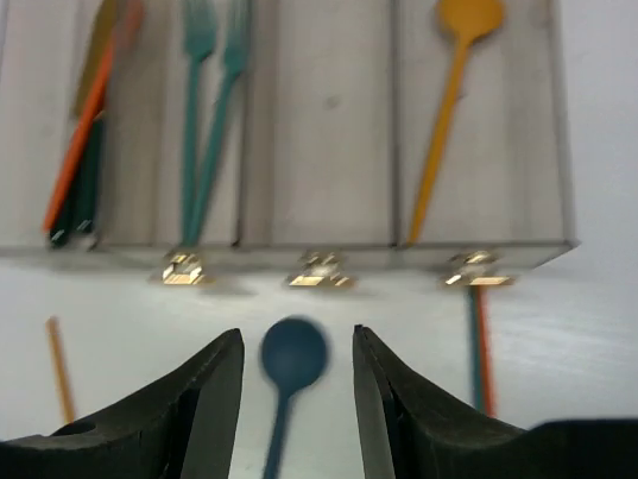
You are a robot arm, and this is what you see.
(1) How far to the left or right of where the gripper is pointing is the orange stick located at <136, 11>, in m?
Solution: 0.121 metres left
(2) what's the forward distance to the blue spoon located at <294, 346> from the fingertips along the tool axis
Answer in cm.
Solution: approximately 6.6 centimetres
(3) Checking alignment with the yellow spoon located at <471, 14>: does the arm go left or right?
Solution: right
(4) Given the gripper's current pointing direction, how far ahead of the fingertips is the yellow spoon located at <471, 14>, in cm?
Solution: approximately 22.1 centimetres
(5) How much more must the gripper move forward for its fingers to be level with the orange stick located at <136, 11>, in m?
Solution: approximately 0.281 metres
